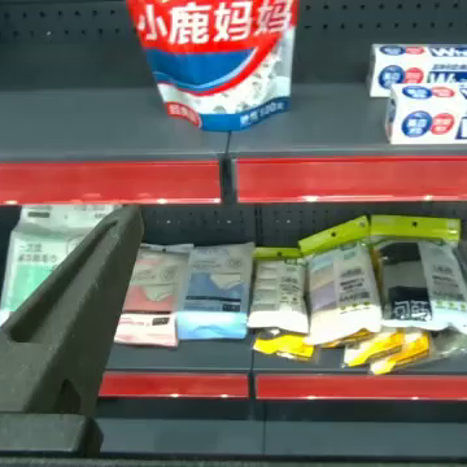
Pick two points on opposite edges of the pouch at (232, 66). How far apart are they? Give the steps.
True size ≈ 13.4 cm
Edge pixels: (149, 66), (291, 66)
Size in the image = 291 - 149 = 142 px
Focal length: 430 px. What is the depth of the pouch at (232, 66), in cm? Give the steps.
Distance from the camera = focal length * true size / size in the image = 430 * 13.4 / 142 = 40.6 cm
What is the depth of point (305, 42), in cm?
59.8
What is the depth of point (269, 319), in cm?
72.8
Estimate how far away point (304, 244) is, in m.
0.834
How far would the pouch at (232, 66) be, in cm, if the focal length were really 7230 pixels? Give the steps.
Distance from the camera = focal length * true size / size in the image = 7230 * 13.4 / 142 = 682.3 cm
